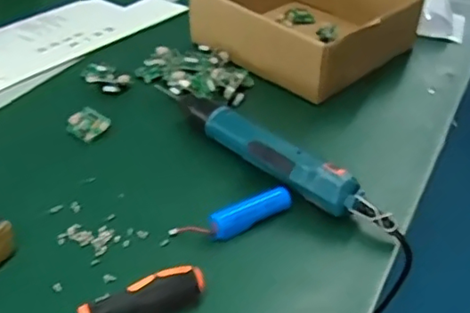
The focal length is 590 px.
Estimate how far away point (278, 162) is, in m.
0.491
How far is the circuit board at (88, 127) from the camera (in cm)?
54.0
